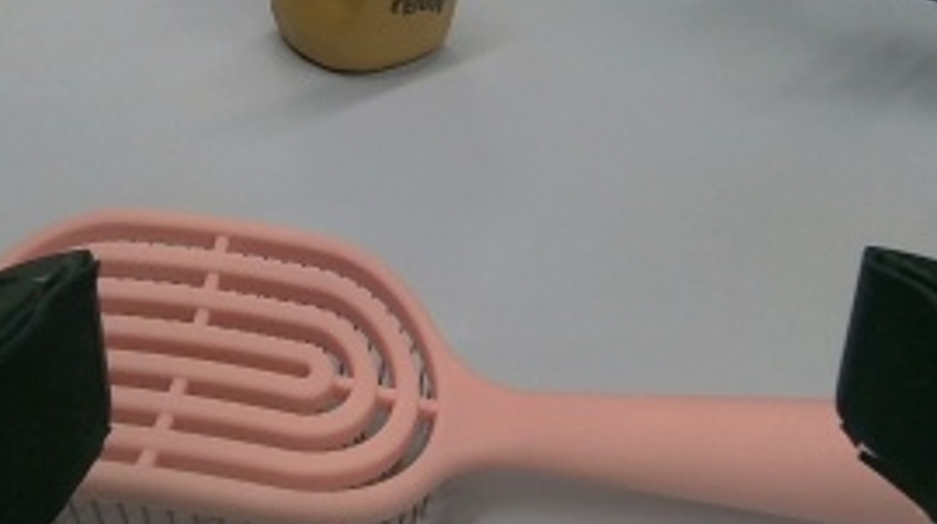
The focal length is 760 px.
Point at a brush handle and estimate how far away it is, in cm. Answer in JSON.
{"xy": [740, 452], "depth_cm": 16.6}
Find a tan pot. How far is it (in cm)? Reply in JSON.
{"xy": [362, 1], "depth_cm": 31.3}
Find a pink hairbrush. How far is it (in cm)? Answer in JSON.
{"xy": [303, 411], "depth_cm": 16.1}
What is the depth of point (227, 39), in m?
0.347
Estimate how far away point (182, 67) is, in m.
0.323
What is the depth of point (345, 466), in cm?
14.8
